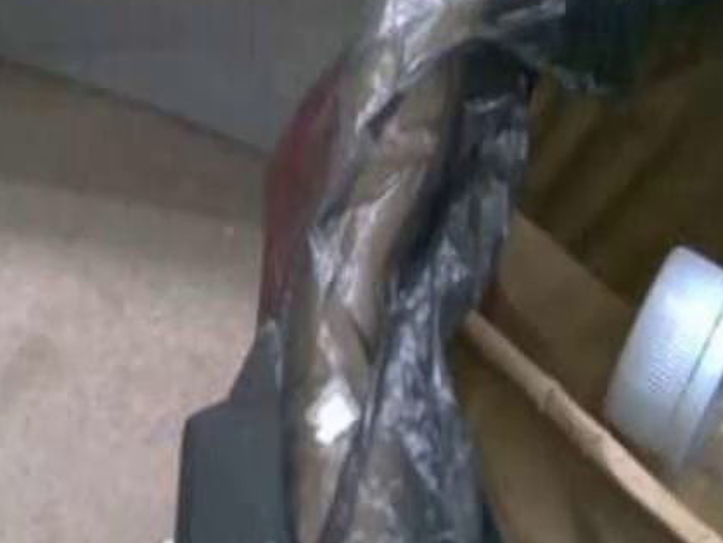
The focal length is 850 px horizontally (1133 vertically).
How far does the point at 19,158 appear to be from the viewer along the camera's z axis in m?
0.720

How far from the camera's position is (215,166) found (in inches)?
29.79

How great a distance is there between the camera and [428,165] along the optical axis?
0.132 meters

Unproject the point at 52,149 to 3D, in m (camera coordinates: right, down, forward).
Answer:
(-0.277, -0.083, 0.733)

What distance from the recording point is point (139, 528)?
55.6 cm

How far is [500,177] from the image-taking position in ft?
0.473

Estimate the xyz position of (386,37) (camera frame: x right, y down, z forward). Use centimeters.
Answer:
(0.3, -2.7, 13.6)

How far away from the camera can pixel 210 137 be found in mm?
781

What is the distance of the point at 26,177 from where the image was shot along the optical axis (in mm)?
709

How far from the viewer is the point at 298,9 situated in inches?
26.65

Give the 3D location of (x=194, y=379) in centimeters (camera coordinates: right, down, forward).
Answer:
(-12.8, 6.1, 63.1)

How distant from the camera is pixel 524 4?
0.463 feet
